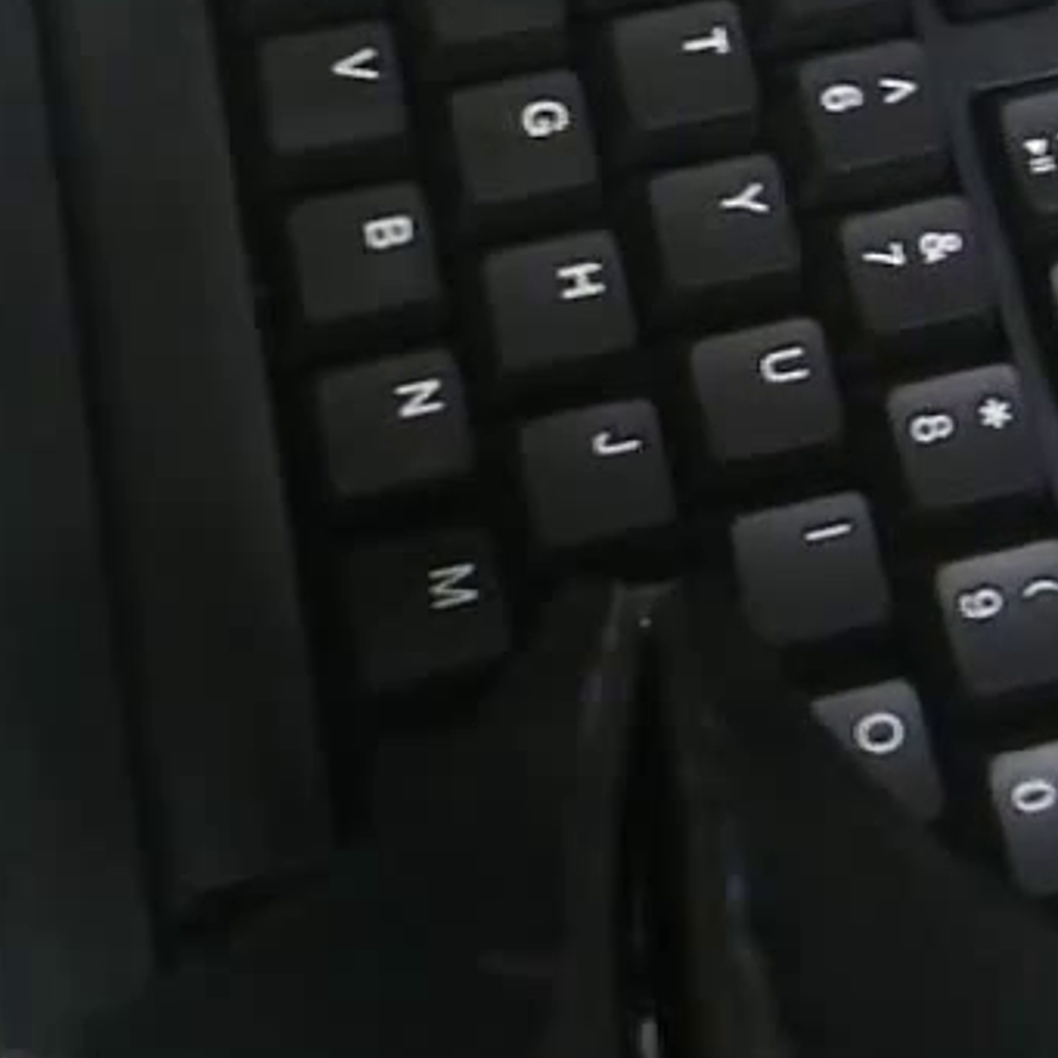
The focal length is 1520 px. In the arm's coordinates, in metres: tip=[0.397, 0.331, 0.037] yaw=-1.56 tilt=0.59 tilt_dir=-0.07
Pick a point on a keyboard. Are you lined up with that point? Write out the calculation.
Keyboard: at (497, 125)
Spot straight below the gripper: (616, 755)
Offset right in the picture ~ -0.014 m
Offset up in the picture ~ 0.066 m
Picture right, in the arm's axes = (cos(yaw), sin(yaw)) = (cos(-1.56), sin(-1.56)) = (0.011, -1.000)
Picture up, in the arm's axes = (-sin(yaw), cos(yaw)) = (1.000, 0.011)
Move = offset right * picture right + offset up * picture up = -0.014 * (0.011, -1.000) + 0.066 * (1.000, 0.011) = (0.066, 0.015) m
Target = tip + move = (0.397, 0.331) + (0.066, 0.015) = (0.463, 0.346) m
Length of the move = sqrt(0.066**2 + 0.015**2) = 0.068 m
Lined up (within 0.02 m)? 0.068 >= 0.02, so no
